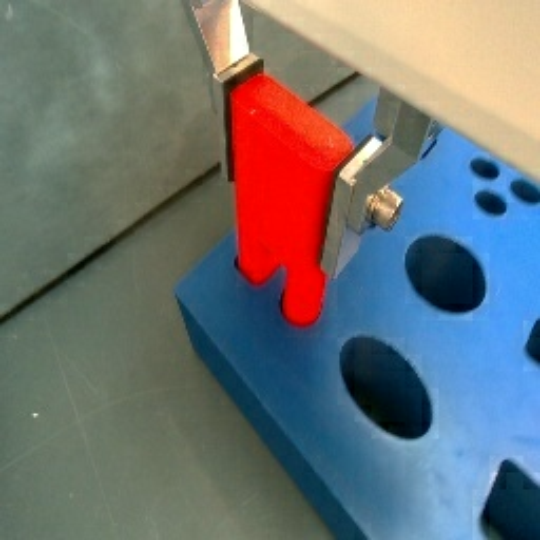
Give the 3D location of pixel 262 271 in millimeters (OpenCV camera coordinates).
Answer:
(-1, -1, 181)

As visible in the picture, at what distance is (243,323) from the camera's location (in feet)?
0.573

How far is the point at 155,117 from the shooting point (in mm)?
282

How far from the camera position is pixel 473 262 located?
0.189m

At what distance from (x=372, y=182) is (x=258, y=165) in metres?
0.049

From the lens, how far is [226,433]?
0.196 metres

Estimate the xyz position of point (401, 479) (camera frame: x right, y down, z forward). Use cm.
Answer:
(5.7, 6.4, 13.4)

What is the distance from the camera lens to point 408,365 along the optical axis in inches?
6.31

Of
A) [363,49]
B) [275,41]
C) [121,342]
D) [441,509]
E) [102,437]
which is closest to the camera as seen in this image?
[363,49]

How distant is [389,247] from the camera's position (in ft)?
0.636

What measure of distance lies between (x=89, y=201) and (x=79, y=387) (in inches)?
4.34

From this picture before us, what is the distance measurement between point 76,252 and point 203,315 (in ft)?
0.468

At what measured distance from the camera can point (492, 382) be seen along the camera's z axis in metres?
0.152

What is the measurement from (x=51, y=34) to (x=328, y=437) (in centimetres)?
28.6

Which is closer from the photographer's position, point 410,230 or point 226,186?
point 410,230

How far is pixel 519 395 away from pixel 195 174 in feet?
0.848

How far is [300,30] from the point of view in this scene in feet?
0.269

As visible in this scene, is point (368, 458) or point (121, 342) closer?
point (368, 458)

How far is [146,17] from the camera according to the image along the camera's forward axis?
0.276 meters

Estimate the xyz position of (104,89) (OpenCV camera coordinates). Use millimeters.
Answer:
(-128, -111, 264)

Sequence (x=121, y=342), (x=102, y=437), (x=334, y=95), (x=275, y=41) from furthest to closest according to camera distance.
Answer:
1. (x=334, y=95)
2. (x=275, y=41)
3. (x=121, y=342)
4. (x=102, y=437)

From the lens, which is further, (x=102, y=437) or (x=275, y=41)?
(x=275, y=41)

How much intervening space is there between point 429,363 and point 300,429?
0.067 m
